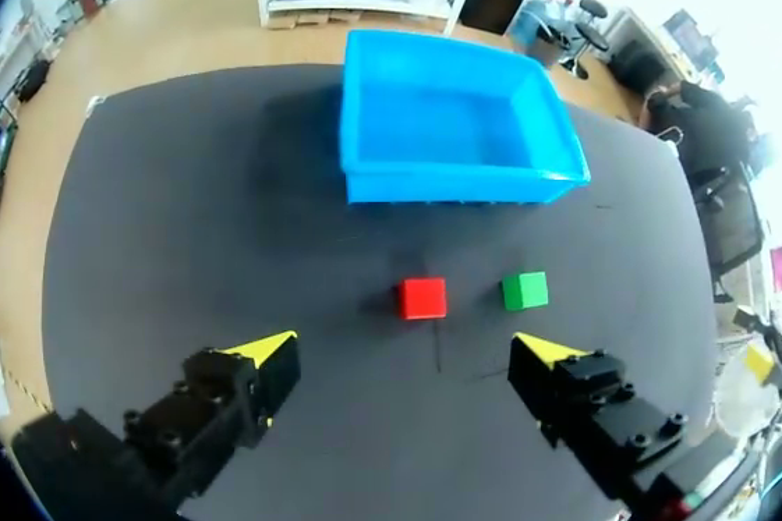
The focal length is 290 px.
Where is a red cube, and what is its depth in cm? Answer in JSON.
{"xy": [423, 294], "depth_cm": 21.6}
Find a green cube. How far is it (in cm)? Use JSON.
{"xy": [524, 290], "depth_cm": 23.1}
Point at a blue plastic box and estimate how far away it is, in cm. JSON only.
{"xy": [450, 120], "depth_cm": 30.8}
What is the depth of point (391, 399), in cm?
21.1
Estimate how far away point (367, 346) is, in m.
0.222
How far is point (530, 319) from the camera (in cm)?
25.5
